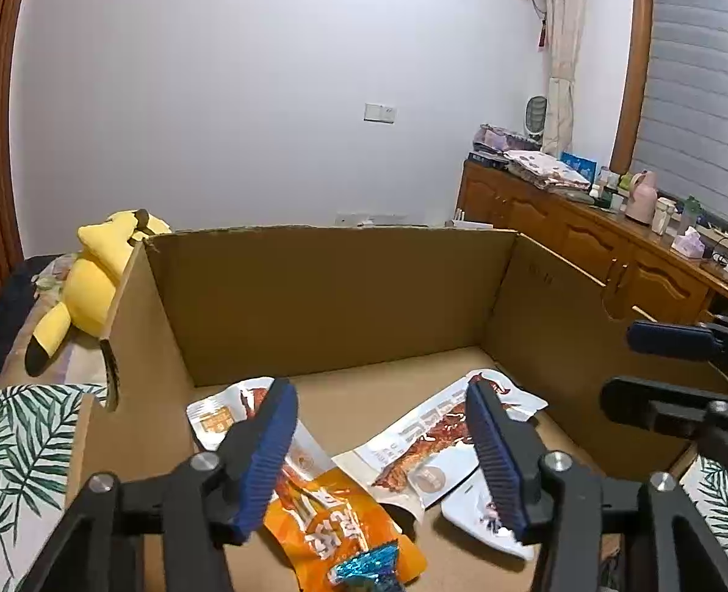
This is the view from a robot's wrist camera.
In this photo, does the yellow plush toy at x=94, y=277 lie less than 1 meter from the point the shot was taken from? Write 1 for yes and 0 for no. 1
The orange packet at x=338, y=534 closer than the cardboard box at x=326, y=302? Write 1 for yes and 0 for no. 1
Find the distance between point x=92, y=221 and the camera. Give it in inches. 59.8 inches
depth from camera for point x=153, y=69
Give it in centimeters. 129.3 centimeters
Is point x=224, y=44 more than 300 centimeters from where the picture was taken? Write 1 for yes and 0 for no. 0
